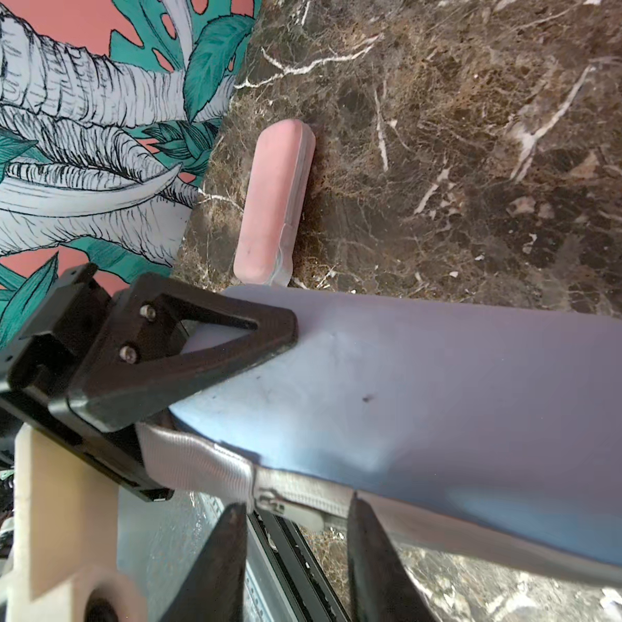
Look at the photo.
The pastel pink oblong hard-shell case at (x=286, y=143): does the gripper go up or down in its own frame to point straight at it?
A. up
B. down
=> A.
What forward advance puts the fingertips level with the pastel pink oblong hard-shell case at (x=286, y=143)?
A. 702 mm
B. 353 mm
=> B.
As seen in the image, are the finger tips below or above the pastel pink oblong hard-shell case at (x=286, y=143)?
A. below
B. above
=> A.
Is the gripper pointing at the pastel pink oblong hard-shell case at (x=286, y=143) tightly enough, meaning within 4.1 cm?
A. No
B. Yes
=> A.
